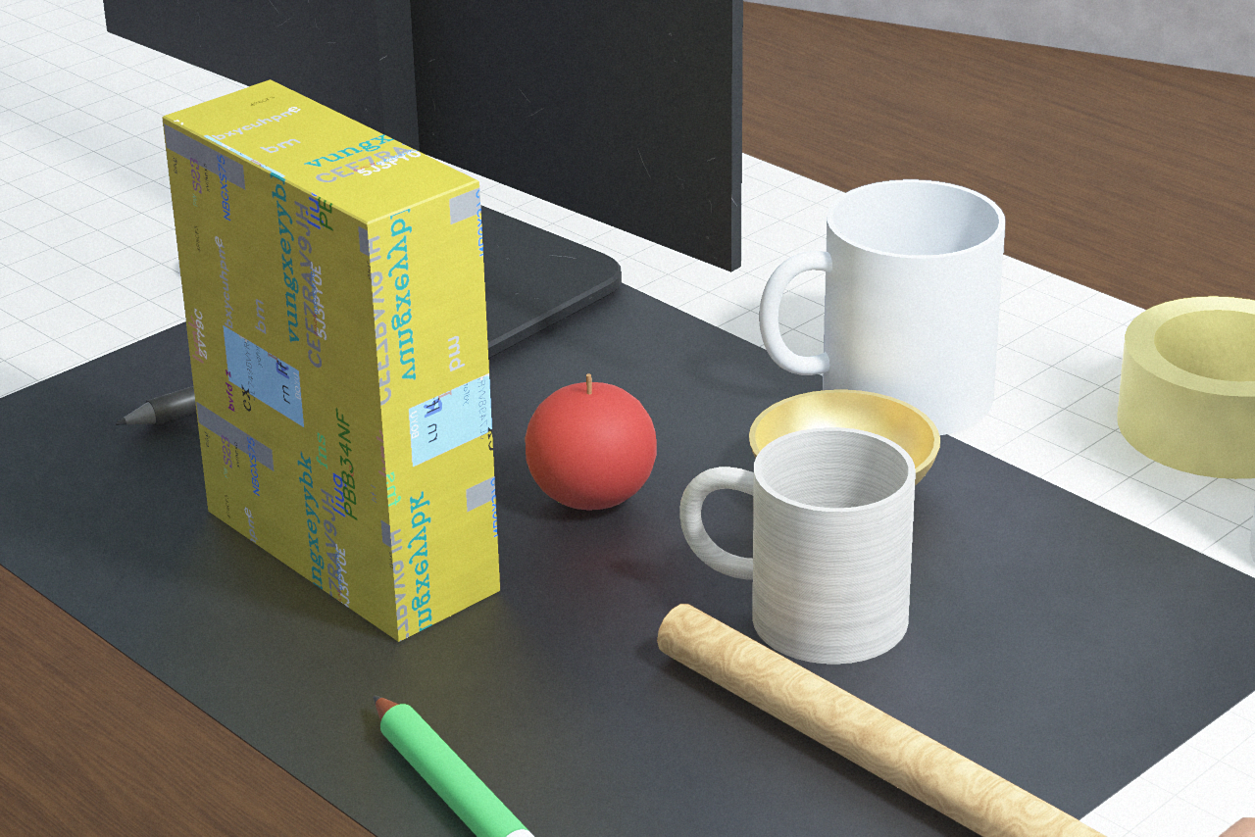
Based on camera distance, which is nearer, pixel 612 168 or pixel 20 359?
pixel 612 168

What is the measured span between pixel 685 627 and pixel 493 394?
272 mm

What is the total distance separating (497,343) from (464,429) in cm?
25.6

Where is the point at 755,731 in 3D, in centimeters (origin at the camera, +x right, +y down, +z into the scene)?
(5.6, 13.7, 112.7)

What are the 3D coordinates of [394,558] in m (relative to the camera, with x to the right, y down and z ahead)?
(-0.105, 0.063, 1.166)

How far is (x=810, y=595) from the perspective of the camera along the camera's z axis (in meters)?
1.153

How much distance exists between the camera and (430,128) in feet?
4.688

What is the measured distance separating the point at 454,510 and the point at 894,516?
0.660 ft

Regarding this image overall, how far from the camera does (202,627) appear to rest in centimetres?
120.2

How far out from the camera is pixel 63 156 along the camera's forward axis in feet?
5.449

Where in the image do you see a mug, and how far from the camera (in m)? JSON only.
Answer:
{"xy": [820, 554], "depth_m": 1.140}

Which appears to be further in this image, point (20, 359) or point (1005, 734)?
point (20, 359)

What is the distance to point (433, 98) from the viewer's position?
55.79 inches

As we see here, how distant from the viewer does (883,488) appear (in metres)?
1.190

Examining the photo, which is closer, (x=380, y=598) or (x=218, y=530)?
(x=380, y=598)

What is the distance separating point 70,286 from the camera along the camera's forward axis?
1.504 metres

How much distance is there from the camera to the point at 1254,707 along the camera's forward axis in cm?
113.8

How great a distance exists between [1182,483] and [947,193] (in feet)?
0.647
